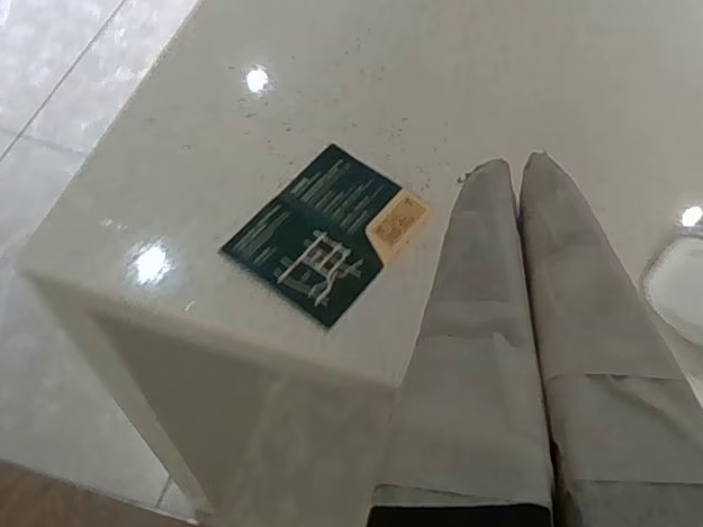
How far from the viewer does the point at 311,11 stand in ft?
2.196

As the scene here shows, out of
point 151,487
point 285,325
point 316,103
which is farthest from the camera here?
point 151,487

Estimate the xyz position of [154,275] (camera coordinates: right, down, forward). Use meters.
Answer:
(-0.134, 0.008, 0.530)

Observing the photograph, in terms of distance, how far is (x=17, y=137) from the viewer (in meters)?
1.558

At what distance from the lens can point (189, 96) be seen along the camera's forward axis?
23.84 inches

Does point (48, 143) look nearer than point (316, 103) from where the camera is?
No

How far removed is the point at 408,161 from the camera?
59.4 centimetres

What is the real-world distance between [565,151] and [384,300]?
216 millimetres

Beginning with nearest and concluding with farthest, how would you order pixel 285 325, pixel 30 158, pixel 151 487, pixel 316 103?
pixel 285 325
pixel 316 103
pixel 151 487
pixel 30 158

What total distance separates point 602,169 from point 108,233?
393 millimetres

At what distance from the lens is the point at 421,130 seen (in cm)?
61.0

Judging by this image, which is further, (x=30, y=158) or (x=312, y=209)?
(x=30, y=158)

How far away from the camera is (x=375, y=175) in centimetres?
58.2

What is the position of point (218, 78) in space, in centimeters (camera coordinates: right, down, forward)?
(-10.8, -15.4, 61.8)

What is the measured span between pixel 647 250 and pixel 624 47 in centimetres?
23.1

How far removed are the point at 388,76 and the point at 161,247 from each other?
244mm

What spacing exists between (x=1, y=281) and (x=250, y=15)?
96.8cm

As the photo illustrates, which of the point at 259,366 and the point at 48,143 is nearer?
the point at 259,366

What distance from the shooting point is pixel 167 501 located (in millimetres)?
1268

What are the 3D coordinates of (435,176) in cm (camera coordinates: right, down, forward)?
(6.9, -7.0, 58.8)

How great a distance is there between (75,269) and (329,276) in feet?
0.563

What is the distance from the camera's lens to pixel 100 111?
1.587m

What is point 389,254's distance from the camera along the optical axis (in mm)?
547
